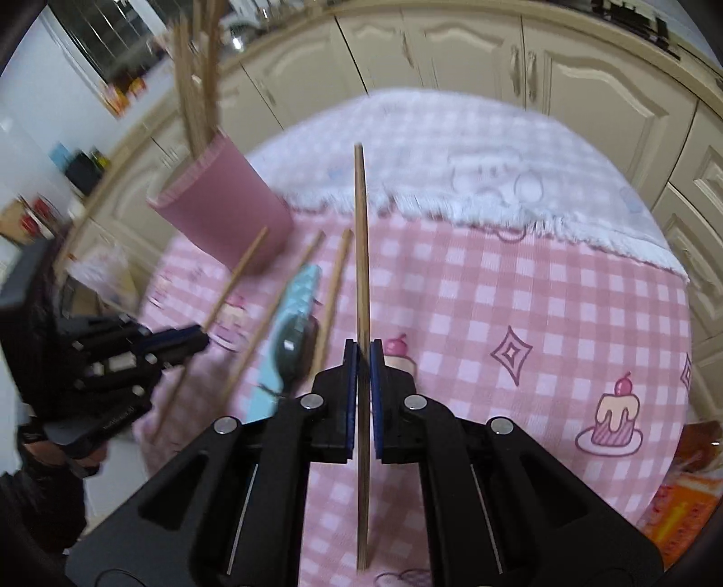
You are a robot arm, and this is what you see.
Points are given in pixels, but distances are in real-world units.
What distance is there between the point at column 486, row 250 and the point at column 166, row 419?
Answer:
323 millimetres
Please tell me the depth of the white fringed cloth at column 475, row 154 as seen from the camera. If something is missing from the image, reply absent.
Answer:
214 millimetres
